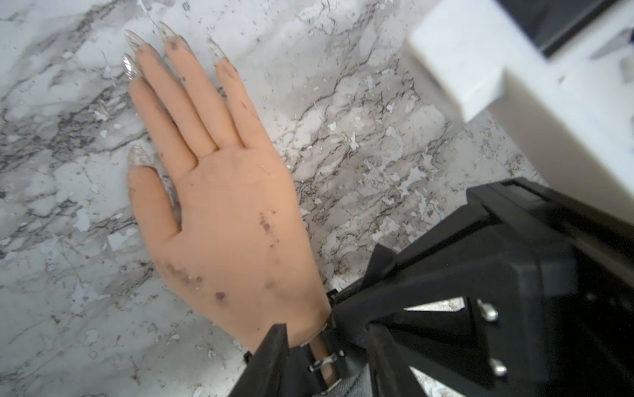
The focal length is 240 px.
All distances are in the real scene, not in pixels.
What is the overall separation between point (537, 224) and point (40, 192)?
25.4 cm

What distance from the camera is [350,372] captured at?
110 mm

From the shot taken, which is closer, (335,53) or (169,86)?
(169,86)

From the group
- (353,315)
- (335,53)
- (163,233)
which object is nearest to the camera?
(353,315)

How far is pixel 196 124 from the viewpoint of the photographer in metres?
0.150

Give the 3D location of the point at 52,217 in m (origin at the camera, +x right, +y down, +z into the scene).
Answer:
(-0.162, 0.010, 0.153)

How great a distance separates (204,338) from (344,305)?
9.8cm

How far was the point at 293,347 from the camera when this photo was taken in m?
0.111

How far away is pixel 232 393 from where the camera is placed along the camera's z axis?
0.062m

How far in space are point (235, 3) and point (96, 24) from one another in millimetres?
98

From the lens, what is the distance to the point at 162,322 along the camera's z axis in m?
0.150

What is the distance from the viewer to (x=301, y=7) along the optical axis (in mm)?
199

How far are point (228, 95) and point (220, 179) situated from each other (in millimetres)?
51

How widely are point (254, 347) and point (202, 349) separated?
0.048 meters

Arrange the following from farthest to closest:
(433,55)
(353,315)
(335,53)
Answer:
(335,53), (353,315), (433,55)

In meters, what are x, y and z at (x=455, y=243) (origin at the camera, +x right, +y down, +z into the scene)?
(0.052, 0.016, 0.089)

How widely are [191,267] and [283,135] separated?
10.1 cm

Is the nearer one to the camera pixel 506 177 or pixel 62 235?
pixel 62 235

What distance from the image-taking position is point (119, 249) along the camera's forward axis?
154 millimetres

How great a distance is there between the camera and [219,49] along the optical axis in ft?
0.602

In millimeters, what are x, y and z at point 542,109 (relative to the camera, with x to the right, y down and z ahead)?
(56, -21, 58)

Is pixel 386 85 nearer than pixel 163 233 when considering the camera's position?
No

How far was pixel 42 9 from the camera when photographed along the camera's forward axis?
0.572 feet
